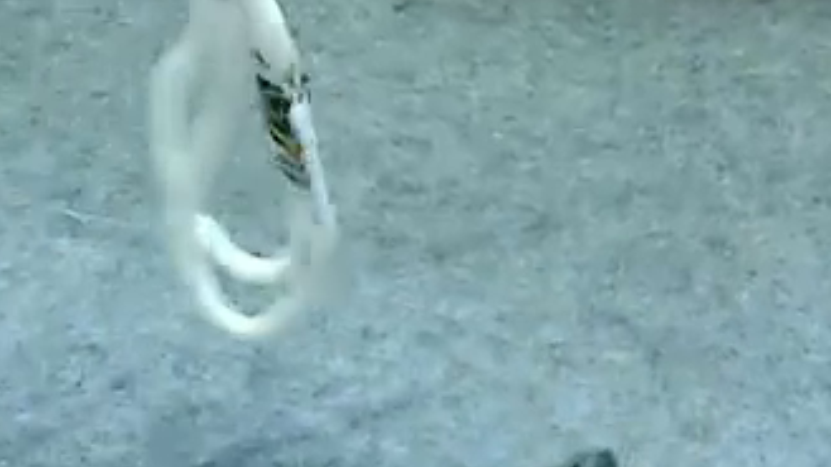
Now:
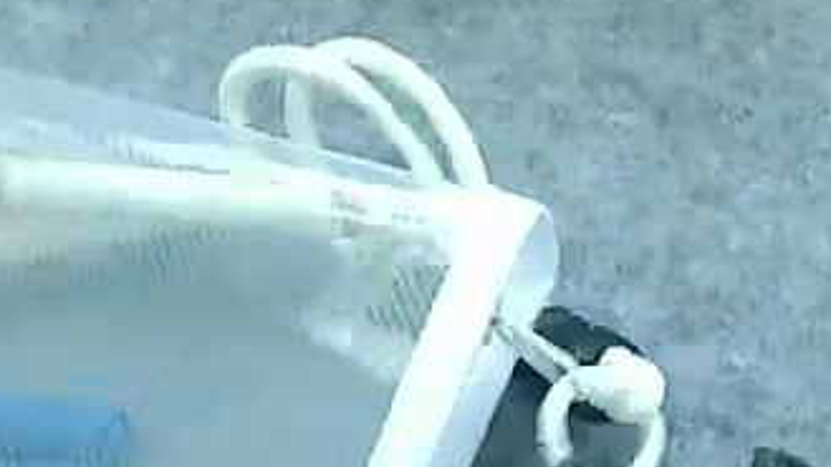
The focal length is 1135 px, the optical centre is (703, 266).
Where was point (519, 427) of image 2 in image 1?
out of view
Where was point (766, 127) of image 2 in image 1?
[751, 366]
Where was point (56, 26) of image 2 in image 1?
[91, 263]
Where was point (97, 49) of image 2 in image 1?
[130, 287]
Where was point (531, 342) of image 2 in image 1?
out of view
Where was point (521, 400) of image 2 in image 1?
out of view
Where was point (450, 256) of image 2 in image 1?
moved
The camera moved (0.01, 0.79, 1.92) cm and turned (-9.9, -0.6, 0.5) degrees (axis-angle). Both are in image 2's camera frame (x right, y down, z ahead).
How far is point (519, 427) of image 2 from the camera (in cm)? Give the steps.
Match in image 1: out of view, so can't triangulate
Depth ≈ 22.5 cm
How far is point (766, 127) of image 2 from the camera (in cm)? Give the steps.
Match in image 1: (751, 366)
Lens distortion: small
Without the rotation = (751, 366) rotated by (9.9, 0.6, -0.5) degrees = (763, 169)
Parallax in y = 169 − 127 = 42 px
Pixels from centre = 169 − 266 = -97 px
Depth = (focal length × move down − pixels from centre × move ahead) ÷ parallax = (1135 × 0.79 − (-97) × 1.92) ÷ 42 = (896.65 − (-186.24)) ÷ 42 = 1082.89 ÷ 42 = 25.8 cm
